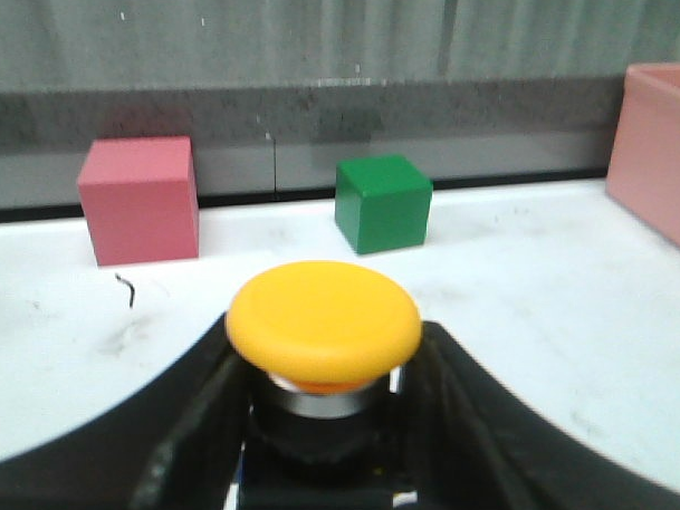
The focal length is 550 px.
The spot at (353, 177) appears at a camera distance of 35 centimeters.
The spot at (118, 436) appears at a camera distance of 7 centimeters.
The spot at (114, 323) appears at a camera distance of 30 centimeters.
